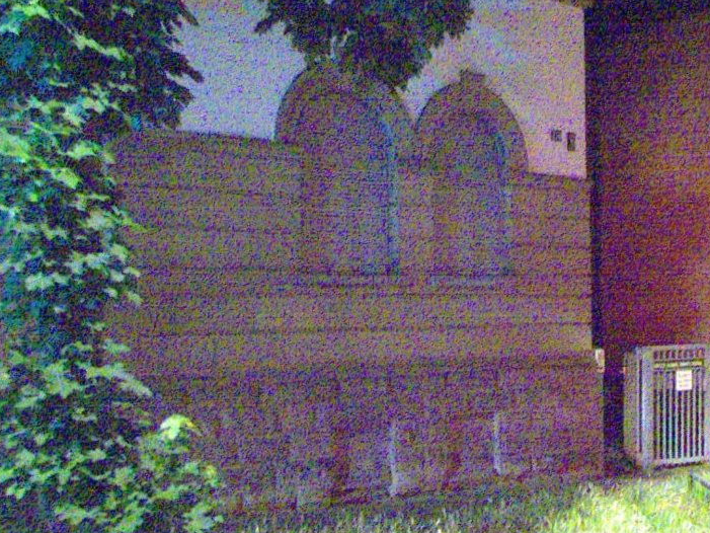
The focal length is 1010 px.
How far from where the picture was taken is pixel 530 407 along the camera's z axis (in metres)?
10.6

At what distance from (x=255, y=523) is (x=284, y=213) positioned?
260 centimetres

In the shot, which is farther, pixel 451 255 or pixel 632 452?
pixel 632 452

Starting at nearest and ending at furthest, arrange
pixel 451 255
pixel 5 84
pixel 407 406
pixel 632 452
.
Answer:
pixel 5 84 → pixel 407 406 → pixel 451 255 → pixel 632 452

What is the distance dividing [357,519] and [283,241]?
242 cm

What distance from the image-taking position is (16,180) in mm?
4942

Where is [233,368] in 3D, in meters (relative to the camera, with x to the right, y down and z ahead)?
(-1.01, 0.84, 8.62)

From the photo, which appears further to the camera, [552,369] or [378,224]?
[552,369]

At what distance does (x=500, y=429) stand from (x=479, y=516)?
95.3 inches

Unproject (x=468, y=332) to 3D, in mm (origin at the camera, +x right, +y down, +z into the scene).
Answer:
(1177, 651, 10204)

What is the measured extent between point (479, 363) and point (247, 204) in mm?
2982

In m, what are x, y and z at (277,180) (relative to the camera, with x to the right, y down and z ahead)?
(-0.66, -0.71, 8.97)

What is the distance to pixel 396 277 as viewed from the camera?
9.65m

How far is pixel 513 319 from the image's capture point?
34.8ft

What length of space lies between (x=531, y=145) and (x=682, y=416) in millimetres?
4084

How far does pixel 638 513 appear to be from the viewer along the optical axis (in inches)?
292

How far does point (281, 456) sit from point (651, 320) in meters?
9.57

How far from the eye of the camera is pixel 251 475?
28.1 feet

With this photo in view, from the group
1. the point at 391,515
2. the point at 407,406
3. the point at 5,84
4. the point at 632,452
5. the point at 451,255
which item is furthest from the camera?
the point at 632,452

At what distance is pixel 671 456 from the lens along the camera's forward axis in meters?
12.1

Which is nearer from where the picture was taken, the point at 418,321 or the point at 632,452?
the point at 418,321

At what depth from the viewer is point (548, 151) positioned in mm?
11056

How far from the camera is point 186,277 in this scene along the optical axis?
27.6 ft
